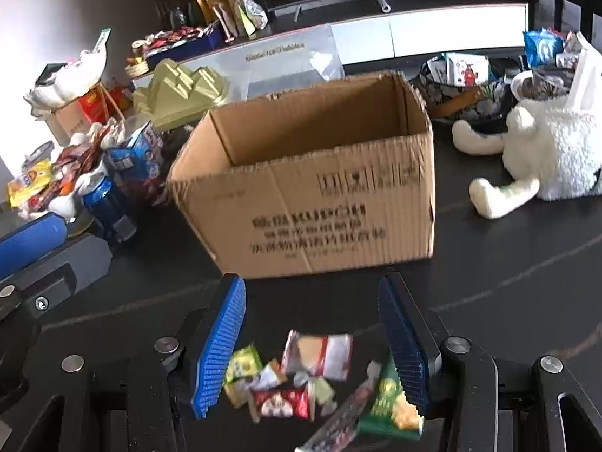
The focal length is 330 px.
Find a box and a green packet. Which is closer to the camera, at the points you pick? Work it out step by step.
Box: at (313, 178), depth: about 26.6 cm
Green packet: at (392, 415), depth: about 21.4 cm
Depths: 21.4 < 26.6
Answer: green packet
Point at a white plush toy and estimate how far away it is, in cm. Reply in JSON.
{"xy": [557, 151], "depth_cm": 29.6}
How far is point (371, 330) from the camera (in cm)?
29.3
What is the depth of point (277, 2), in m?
1.476
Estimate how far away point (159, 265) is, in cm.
42.2
